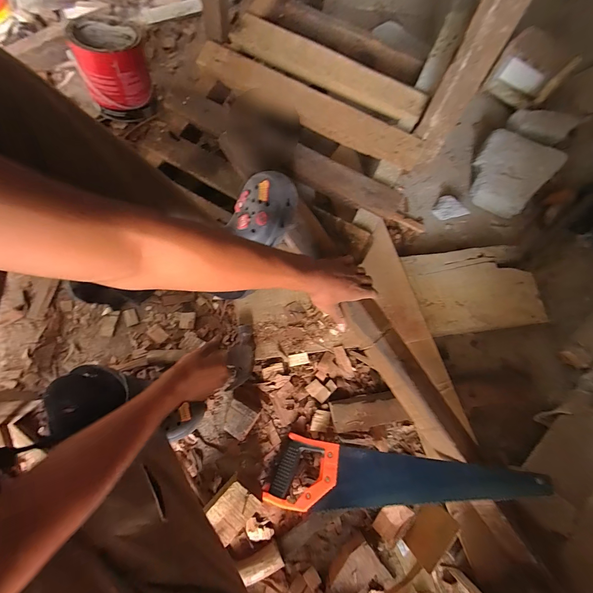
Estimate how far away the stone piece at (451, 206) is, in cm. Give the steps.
Edges: (431, 211), (470, 211)
Actual size ≈ 9.6 cm
Apparent size = 470 - 431 = 39 px
Focal length ≈ 300 px
Depth = focal length × actual size / apparent size = 300 × 9.6 / 39 = 73.8 cm
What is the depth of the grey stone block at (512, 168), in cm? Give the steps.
Edges: (529, 139), (496, 215)
Actual size ≈ 20.9 cm
Apparent size = √((529 - 496)² + (215 - 139)²) = 83 px
Depth = focal length × actual size / apparent size = 300 × 20.9 / 83 = 75.5 cm
